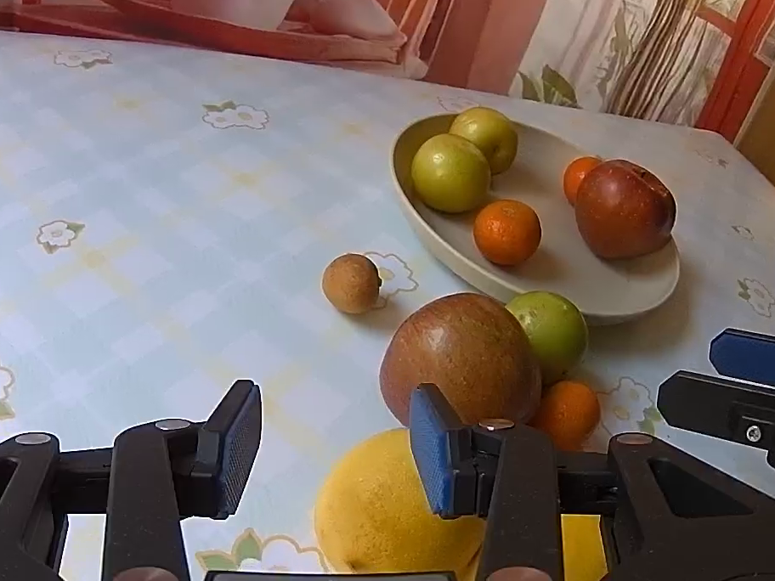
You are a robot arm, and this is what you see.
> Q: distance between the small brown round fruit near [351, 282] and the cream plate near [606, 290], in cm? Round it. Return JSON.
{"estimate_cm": 17}
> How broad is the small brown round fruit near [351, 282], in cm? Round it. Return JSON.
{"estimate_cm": 3}
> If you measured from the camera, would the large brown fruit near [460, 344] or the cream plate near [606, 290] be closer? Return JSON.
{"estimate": "large brown fruit"}
